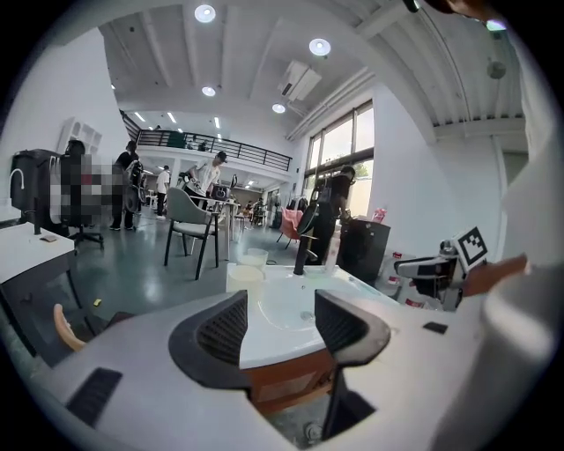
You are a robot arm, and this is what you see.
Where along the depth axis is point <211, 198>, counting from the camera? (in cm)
177.6 centimeters

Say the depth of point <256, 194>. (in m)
7.372 meters

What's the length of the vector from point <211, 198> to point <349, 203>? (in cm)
334.3 centimeters

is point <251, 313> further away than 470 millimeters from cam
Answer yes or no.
no

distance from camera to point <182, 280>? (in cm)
101.0 centimeters

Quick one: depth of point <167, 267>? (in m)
1.119 meters

